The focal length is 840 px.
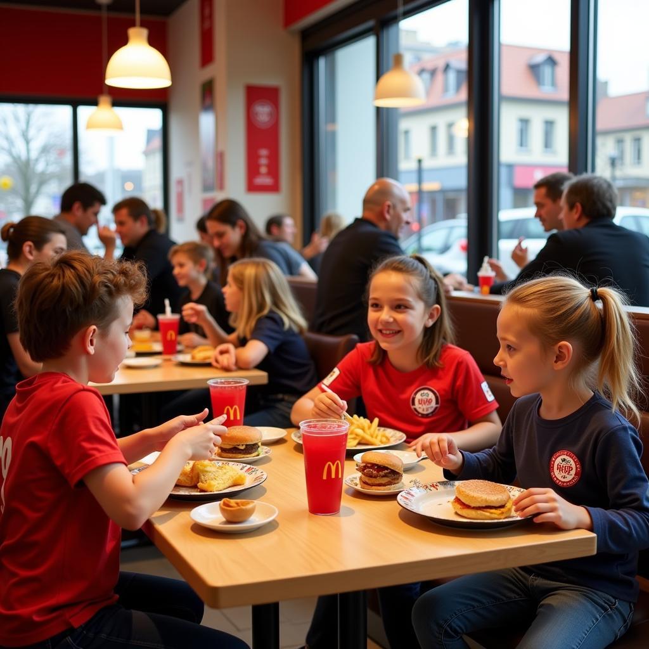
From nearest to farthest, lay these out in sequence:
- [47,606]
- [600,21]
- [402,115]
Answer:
[47,606], [600,21], [402,115]

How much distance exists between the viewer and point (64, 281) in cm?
172

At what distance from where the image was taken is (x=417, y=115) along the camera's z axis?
6.38 metres

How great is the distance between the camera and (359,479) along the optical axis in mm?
1955

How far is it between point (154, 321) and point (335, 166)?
301 centimetres

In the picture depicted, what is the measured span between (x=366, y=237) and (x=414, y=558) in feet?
9.95

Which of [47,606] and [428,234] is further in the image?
[428,234]

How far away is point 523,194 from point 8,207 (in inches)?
255

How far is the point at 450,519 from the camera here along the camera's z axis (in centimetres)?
160

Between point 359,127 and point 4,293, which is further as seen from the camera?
point 359,127

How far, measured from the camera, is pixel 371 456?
1.90m

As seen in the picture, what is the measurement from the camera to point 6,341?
370 centimetres

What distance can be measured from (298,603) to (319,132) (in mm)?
5451

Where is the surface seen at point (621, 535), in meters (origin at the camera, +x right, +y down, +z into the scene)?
(0.60, 0.43, 1.70)

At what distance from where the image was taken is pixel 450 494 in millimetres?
1814

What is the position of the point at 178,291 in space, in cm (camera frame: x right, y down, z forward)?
(-100, -22, 576)

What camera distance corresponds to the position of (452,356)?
2621 mm

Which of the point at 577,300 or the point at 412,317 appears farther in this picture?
the point at 412,317

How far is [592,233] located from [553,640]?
7.57ft

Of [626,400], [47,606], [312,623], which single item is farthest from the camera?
[312,623]

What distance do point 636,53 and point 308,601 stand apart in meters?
3.16

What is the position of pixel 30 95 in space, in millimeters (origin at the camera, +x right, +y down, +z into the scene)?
(-3234, -2522, 9273)

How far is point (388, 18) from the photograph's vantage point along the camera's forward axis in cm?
641
